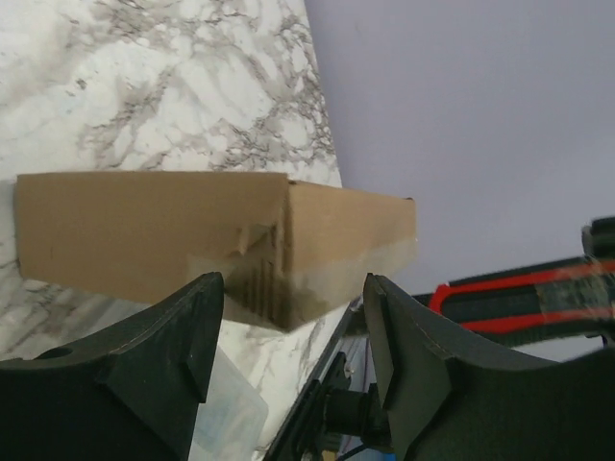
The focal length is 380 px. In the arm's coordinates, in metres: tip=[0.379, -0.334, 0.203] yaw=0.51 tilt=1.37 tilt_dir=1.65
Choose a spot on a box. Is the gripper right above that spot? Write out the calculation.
Box: at (293, 247)
Where the gripper would land: (293, 282)
Gap right in the image: about -0.007 m
Gap up in the image: about 0.013 m
Image right, in the arm's axes = (cos(yaw), sin(yaw)) = (cos(0.51), sin(0.51)) = (0.873, 0.488)
Image up, in the arm's axes = (-sin(yaw), cos(yaw)) = (-0.488, 0.873)
Move = gap right * image right + gap up * image up = -0.007 * (0.873, 0.488) + 0.013 * (-0.488, 0.873) = (-0.012, 0.008) m
New position = tip + move = (0.379, -0.334) + (-0.012, 0.008) = (0.367, -0.326) m
Distance to move = sqrt((-0.012)^2 + 0.008^2) = 0.014 m
Lined up (within 0.02 m)? 0.014 < 0.02, so yes
